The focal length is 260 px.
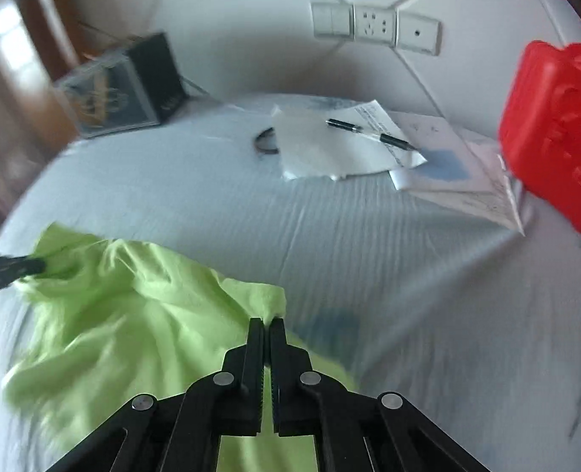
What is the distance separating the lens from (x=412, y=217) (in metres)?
0.267

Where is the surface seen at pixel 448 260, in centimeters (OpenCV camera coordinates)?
(16.4, 2.2, 23.4)

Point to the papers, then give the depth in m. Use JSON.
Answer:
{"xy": [356, 146], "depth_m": 0.339}

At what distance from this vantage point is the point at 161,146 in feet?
1.298

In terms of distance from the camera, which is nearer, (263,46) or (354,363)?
(354,363)

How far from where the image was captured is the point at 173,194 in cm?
31.9

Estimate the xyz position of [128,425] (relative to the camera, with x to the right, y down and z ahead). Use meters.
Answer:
(-0.041, 0.049, 0.045)

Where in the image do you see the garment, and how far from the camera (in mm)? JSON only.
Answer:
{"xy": [123, 320], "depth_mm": 202}

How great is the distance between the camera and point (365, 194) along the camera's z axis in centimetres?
28.9

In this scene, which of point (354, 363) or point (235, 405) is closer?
point (235, 405)

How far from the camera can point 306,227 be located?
0.883ft

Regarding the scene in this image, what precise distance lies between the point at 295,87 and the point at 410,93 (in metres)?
0.282

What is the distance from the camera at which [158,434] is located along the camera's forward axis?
0.049 m

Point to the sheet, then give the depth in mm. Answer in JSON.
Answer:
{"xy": [420, 286], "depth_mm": 221}

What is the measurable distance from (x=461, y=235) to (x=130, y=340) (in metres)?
0.357

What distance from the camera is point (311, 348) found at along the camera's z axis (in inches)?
7.83

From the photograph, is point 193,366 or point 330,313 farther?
point 330,313

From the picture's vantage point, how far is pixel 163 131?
1.406 ft

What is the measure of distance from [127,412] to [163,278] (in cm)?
14.9

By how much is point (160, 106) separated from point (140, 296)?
1.312 feet
